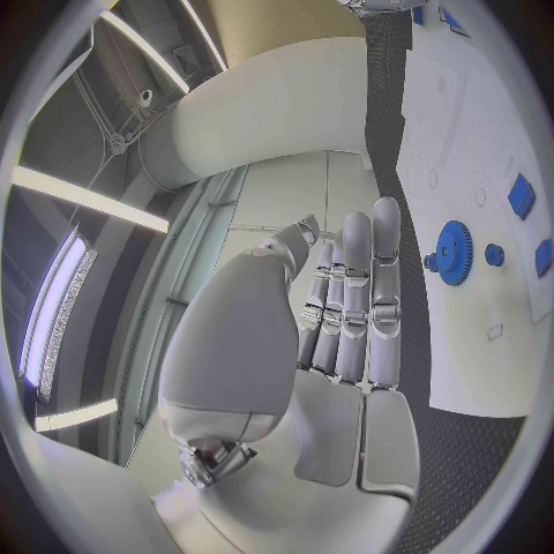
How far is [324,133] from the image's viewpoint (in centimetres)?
89.9

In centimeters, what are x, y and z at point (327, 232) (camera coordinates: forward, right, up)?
(111.9, 35.4, 27.8)

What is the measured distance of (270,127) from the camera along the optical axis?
94.2 centimetres

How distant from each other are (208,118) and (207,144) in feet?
0.682

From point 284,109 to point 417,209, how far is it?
103.8 cm

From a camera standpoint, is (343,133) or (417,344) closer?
(417,344)

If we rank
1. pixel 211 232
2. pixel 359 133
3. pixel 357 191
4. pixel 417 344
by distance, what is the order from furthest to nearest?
pixel 211 232, pixel 357 191, pixel 359 133, pixel 417 344

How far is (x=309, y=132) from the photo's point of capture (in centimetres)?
92.0

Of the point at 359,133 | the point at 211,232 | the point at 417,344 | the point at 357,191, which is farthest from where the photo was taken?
the point at 211,232

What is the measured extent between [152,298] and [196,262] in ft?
1.769

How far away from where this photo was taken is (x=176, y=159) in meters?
1.210

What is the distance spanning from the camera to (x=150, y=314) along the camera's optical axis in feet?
3.978

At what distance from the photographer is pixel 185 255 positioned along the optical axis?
1.568 m

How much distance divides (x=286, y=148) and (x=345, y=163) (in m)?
0.622

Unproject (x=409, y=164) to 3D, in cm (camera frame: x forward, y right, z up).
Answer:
(21.3, 25.2, 17.9)

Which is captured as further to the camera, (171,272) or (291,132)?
(171,272)

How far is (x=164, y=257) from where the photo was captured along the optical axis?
1.307m

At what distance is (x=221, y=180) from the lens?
1.861 m

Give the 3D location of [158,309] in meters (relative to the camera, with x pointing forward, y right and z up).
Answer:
(1.306, -1.222, -0.249)

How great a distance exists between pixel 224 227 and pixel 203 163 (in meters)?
0.564

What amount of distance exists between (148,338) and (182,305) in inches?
18.52

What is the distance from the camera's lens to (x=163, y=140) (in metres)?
1.038

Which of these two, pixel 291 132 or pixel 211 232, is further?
pixel 211 232
